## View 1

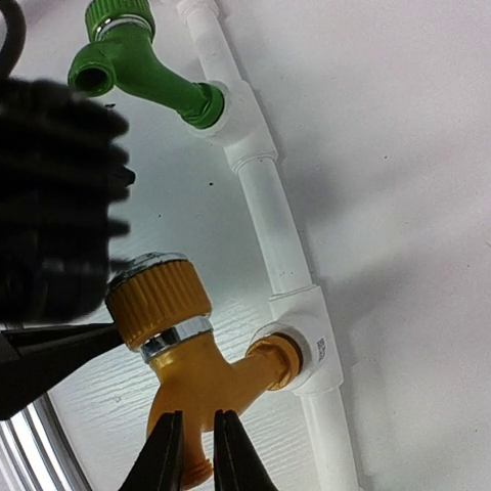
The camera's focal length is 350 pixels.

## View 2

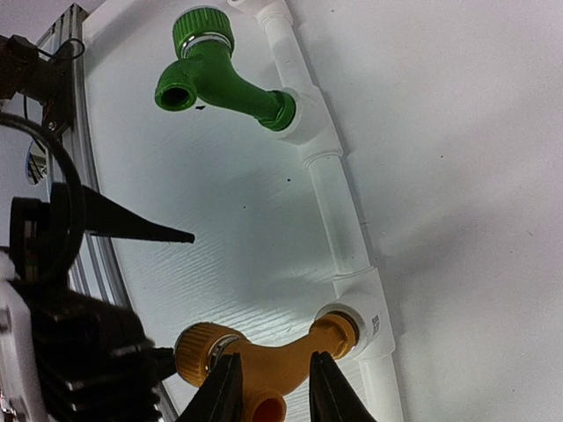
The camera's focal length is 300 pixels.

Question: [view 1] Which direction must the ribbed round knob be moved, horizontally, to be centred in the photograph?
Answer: Right.

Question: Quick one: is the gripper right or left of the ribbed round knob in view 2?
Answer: Right.

